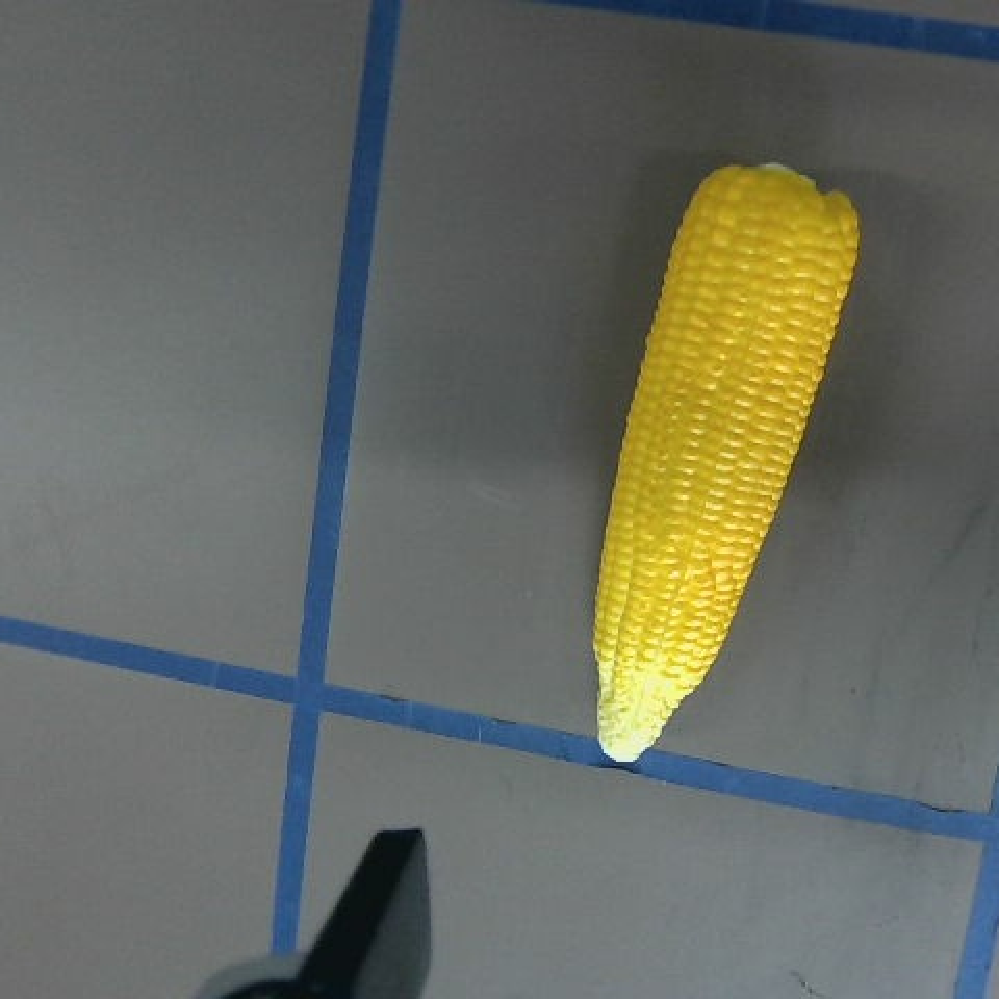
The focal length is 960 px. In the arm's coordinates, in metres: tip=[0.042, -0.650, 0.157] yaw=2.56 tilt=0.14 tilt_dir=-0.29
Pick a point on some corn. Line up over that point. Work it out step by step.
Corn: at (764, 250)
Where the gripper would land: (740, 611)
Offset right in the picture ~ 0.007 m
Offset up in the picture ~ 0.109 m
Picture right, in the arm's axes = (cos(yaw), sin(yaw)) = (cos(2.56), sin(2.56)) = (-0.836, 0.549)
Picture up, in the arm's axes = (-sin(yaw), cos(yaw)) = (-0.549, -0.836)
Move = offset right * picture right + offset up * picture up = 0.007 * (-0.836, 0.549) + 0.109 * (-0.549, -0.836) = (-0.066, -0.087) m
New position = tip + move = (0.042, -0.650) + (-0.066, -0.087) = (-0.024, -0.737) m
Distance to move = sqrt((-0.066)**2 + (-0.087)**2) = 0.109 m
Lined up already (within 0.02 m)? 0.109 >= 0.02, so no
